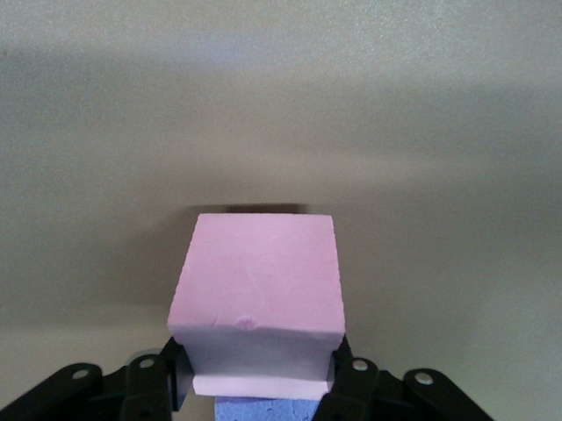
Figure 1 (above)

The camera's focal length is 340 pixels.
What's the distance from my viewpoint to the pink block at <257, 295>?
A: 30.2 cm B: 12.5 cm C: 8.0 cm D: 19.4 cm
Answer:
B
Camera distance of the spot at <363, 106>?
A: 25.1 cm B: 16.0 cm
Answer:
B
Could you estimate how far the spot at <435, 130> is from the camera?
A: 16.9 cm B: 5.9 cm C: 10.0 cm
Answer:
A
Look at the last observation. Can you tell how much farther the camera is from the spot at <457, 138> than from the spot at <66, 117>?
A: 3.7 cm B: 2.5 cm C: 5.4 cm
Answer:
B
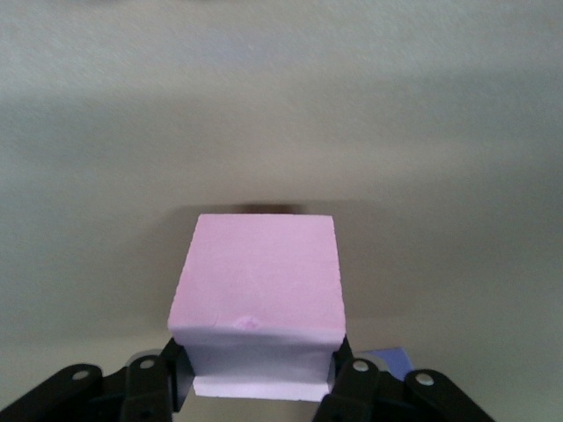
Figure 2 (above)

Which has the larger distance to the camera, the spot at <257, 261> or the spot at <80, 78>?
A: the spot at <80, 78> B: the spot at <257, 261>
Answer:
A
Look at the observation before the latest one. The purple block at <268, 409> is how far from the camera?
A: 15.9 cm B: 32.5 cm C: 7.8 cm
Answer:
A
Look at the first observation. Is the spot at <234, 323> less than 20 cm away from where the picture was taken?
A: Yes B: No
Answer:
A
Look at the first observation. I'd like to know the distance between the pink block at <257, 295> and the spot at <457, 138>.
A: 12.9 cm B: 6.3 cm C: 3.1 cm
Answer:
A
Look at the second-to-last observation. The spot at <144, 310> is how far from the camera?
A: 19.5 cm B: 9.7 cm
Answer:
A
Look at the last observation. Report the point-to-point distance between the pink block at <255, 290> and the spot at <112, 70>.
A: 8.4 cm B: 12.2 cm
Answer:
B
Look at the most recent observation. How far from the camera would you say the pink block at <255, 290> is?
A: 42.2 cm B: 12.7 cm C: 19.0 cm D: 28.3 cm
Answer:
B
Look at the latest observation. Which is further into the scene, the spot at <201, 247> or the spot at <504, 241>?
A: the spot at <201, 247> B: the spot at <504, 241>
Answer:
B
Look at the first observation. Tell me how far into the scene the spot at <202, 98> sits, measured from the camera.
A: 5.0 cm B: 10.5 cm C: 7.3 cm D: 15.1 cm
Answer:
D
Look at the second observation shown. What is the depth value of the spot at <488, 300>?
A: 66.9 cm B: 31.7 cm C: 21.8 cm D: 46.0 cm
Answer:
C
